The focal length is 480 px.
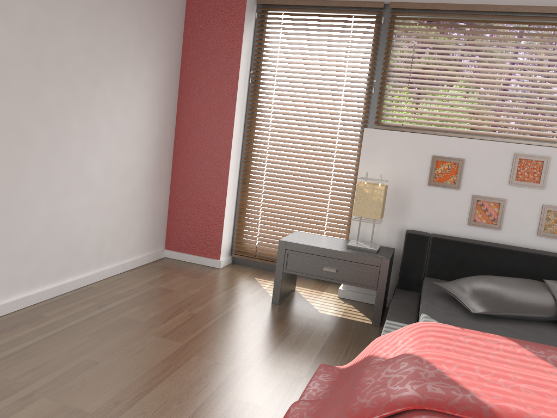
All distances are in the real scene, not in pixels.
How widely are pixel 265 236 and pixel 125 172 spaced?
1200mm

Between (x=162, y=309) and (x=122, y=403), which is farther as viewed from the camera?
(x=162, y=309)

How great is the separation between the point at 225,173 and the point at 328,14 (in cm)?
143

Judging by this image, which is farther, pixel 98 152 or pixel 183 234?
pixel 183 234

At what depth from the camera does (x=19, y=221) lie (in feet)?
8.19

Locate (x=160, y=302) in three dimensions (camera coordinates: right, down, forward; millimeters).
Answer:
(-714, 566, 2910)

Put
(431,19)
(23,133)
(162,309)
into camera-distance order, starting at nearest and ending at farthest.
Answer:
(23,133) < (162,309) < (431,19)

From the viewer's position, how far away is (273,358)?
235 cm

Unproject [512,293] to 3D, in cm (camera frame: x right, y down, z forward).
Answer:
(118, 42, 242)

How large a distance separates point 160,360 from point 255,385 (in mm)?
458

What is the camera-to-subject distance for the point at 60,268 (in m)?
2.84

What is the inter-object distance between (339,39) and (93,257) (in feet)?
7.67

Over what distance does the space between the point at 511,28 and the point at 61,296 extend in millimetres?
3314

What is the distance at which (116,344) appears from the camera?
7.54 ft

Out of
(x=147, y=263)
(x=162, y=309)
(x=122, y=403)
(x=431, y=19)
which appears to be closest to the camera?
(x=122, y=403)

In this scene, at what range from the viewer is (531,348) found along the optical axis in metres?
1.92

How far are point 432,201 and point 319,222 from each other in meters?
0.90

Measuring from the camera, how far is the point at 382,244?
3321mm

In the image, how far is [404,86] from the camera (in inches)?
135

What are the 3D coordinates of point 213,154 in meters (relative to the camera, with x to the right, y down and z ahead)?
(-0.51, -0.43, 3.75)

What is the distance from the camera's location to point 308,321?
2884 mm

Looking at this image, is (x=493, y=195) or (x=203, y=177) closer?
(x=493, y=195)

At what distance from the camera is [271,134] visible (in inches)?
149
